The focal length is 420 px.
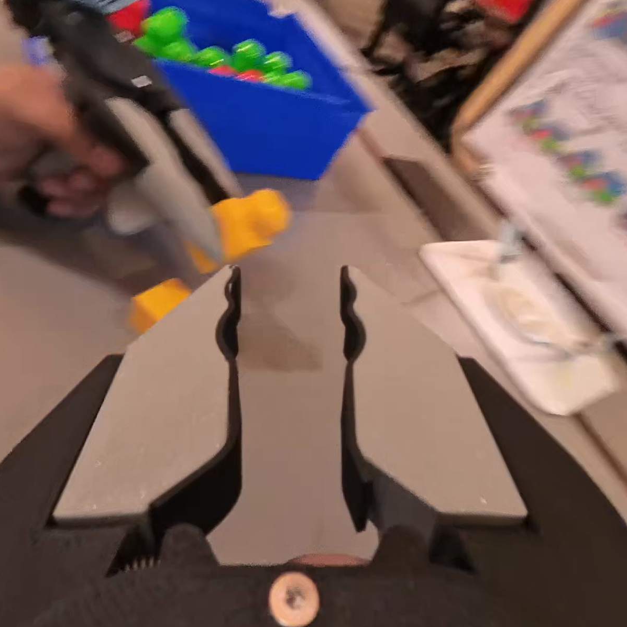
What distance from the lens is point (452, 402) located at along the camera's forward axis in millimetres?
84

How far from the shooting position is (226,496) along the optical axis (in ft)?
0.24

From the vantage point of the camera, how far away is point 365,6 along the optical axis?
4598mm

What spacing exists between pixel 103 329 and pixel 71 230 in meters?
0.09

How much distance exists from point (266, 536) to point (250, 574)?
212 millimetres

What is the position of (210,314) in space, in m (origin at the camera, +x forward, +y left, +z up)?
(0.106, 0.026, 0.000)

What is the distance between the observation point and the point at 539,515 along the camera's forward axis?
6.5 centimetres

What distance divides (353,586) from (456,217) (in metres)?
0.60

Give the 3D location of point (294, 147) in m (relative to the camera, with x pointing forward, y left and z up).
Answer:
(0.435, 0.021, 0.171)

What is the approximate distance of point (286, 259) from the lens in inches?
15.42

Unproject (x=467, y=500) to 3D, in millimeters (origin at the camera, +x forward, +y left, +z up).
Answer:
(66, -23, -29)

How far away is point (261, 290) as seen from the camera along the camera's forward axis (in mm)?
353

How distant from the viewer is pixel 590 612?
5.4 centimetres

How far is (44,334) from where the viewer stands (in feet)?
0.83

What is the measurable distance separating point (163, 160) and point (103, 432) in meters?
0.19

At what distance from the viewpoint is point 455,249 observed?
20.97 inches
